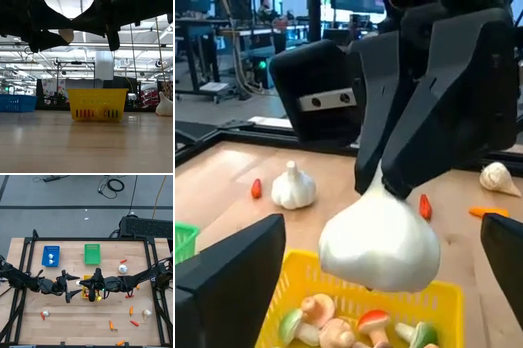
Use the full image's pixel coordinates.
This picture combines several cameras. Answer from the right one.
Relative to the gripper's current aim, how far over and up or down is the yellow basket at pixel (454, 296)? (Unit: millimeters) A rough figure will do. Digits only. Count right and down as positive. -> 67, 114
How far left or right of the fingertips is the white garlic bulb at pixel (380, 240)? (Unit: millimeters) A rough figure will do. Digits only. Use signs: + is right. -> -3
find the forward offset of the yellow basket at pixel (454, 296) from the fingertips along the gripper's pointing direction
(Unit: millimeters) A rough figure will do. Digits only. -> 100
